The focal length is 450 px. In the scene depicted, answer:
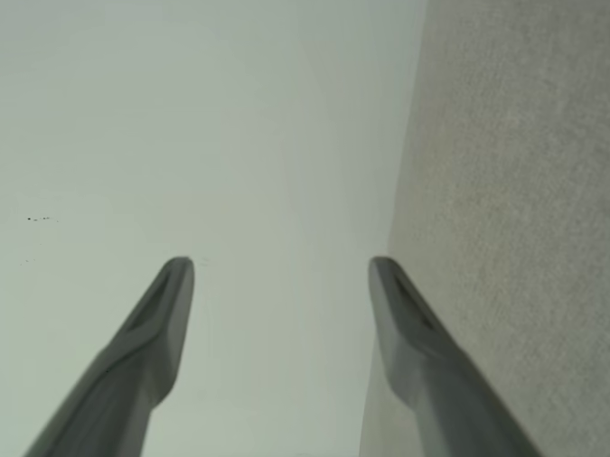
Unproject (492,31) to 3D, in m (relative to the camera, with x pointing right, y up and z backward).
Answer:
(0.099, 0.105, -0.242)

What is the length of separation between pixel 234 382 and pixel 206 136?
1.760 feet

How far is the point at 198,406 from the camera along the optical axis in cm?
94.1

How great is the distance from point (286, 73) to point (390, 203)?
0.834 feet

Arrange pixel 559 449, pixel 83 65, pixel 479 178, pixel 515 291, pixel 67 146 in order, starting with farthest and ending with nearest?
pixel 67 146
pixel 83 65
pixel 479 178
pixel 515 291
pixel 559 449

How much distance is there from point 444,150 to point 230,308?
0.574 metres

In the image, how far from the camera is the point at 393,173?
66.8cm

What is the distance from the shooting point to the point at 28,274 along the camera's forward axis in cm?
71.4

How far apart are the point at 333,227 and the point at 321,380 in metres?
0.384

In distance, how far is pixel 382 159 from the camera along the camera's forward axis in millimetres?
655

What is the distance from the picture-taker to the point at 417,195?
0.367 meters

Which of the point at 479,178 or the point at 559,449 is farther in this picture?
the point at 479,178

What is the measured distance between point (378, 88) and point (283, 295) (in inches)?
15.10

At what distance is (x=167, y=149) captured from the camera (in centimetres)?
62.5

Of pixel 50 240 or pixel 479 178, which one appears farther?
pixel 50 240

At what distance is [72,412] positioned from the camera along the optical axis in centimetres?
6.5

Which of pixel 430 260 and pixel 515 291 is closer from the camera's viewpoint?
pixel 515 291

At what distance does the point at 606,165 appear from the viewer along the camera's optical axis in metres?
0.166

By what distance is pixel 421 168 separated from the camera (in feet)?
1.177

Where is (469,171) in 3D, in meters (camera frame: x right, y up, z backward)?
(0.097, 0.034, -0.270)

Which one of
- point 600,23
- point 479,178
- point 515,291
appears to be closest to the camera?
point 600,23

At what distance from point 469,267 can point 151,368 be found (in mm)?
230

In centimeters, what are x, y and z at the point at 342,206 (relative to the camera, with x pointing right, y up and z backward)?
(5.6, 3.5, -69.4)
